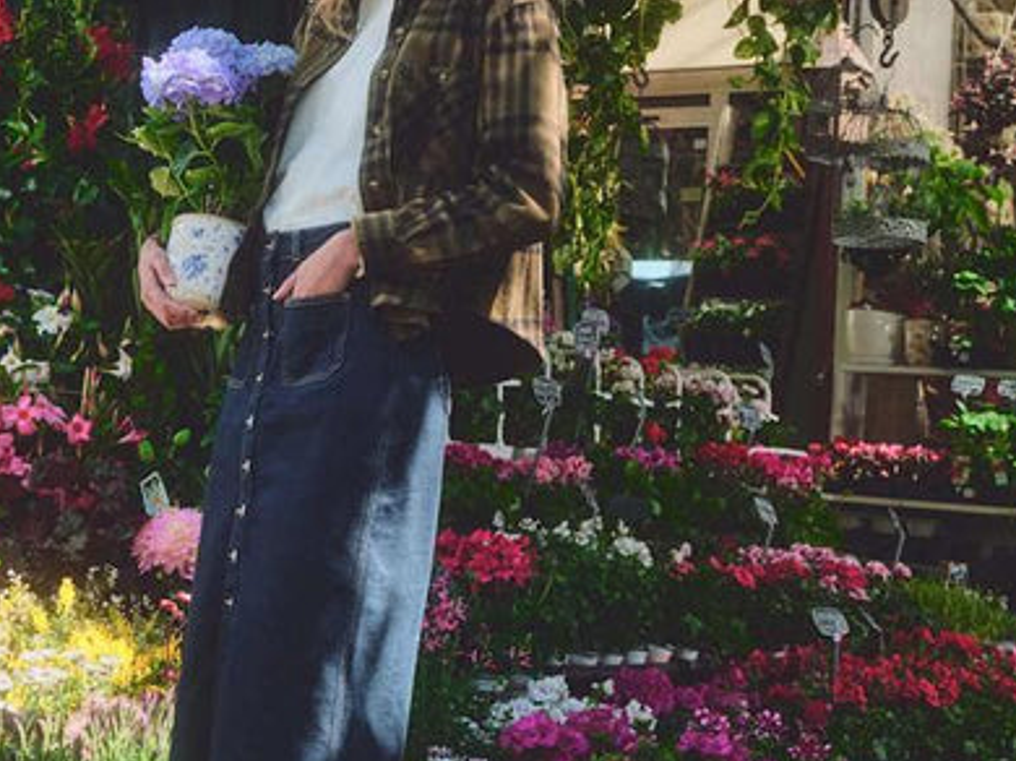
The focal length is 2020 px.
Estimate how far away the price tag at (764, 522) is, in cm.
635.9
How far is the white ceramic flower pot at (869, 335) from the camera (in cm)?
1042.2
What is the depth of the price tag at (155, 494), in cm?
579.7
